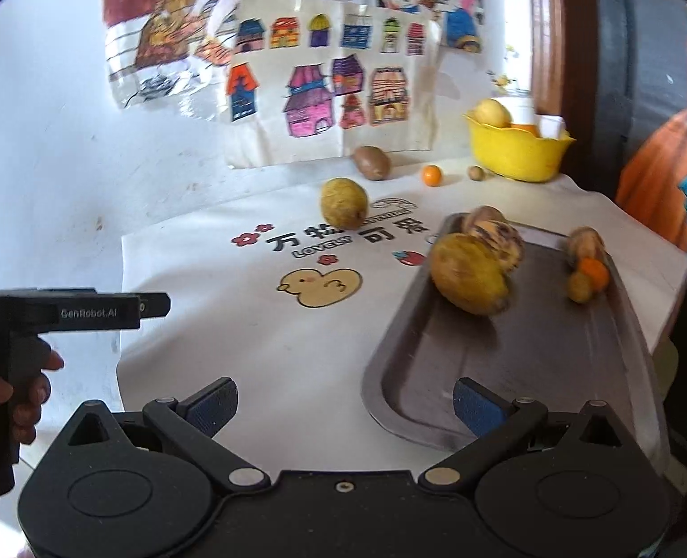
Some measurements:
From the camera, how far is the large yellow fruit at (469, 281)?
around 22.7 centimeters
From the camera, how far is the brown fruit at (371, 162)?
around 49.3 centimeters
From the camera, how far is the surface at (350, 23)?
around 39.8 centimeters
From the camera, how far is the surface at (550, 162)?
around 47.5 centimeters
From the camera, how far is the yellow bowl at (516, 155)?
around 47.8 centimeters
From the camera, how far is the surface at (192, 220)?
around 41.8 centimeters
